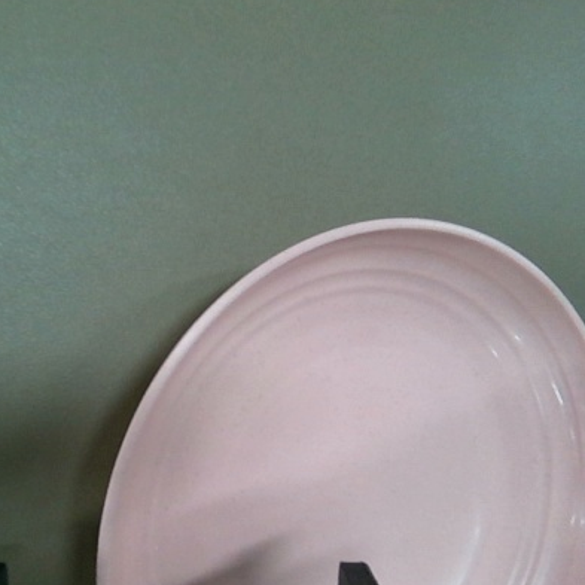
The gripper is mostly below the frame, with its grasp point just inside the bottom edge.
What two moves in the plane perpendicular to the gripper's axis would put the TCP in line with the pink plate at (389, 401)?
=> right 2.9 in / up 1.7 in
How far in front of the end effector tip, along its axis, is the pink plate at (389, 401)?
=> ~1.6 in
